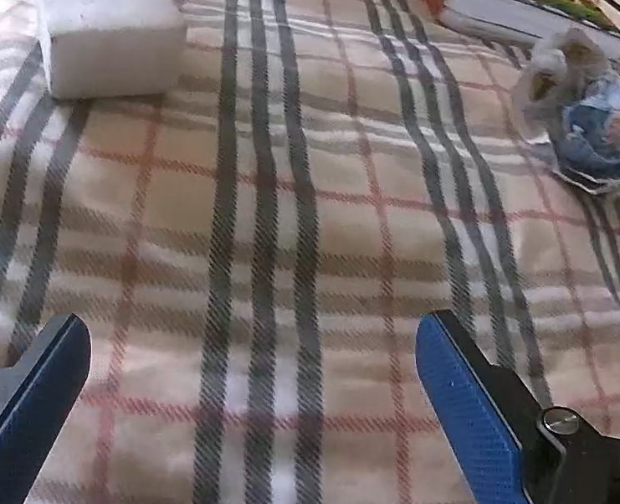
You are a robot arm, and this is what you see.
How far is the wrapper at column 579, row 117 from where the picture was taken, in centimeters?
About 19.4 cm
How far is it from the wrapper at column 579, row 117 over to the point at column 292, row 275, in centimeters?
About 14.1 cm
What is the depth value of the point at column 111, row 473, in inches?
About 4.4 in
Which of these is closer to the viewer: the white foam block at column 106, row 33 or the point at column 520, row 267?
The white foam block at column 106, row 33
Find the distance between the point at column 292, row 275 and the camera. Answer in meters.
About 0.156 m
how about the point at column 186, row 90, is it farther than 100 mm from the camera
Yes
